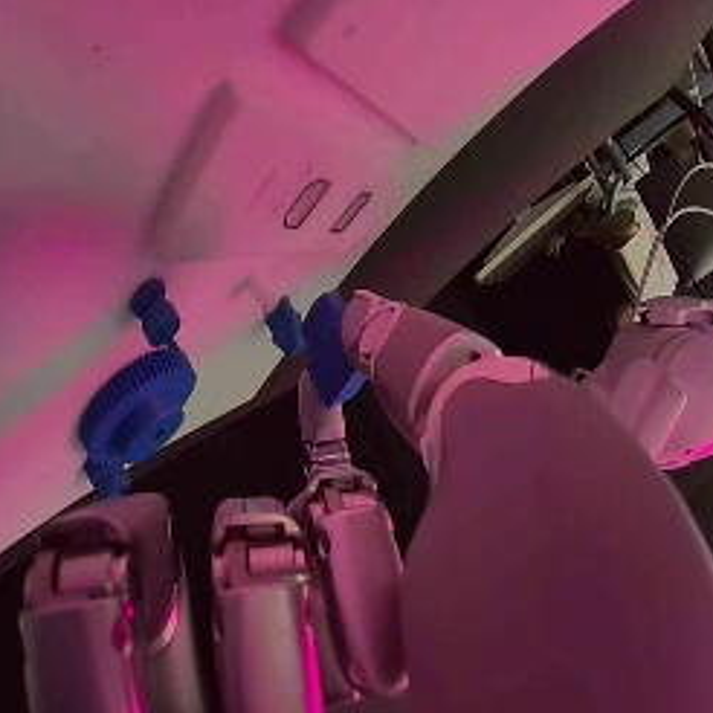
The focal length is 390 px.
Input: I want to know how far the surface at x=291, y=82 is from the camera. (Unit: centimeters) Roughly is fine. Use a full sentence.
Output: The distance between the lens and the surface at x=291, y=82 is 11 centimetres.
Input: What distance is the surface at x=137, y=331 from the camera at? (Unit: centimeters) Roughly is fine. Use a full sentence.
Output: The image puts the surface at x=137, y=331 at a depth of 15 centimetres.
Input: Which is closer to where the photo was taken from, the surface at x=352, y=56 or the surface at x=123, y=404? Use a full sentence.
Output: In this photo, of the surface at x=352, y=56 and the surface at x=123, y=404, the one closer to the camera is the surface at x=352, y=56.
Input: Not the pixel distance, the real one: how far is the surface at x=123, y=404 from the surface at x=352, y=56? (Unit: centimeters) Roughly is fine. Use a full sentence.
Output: A straight line from the surface at x=123, y=404 to the surface at x=352, y=56 would be 14 centimetres long.
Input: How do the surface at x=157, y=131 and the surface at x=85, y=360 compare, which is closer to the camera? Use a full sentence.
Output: Between the surface at x=85, y=360 and the surface at x=157, y=131, the nearer to the camera turns out to be the surface at x=157, y=131.
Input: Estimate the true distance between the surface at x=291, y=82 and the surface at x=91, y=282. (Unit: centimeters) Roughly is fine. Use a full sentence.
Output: The straight-line distance between the surface at x=291, y=82 and the surface at x=91, y=282 is 8 centimetres.
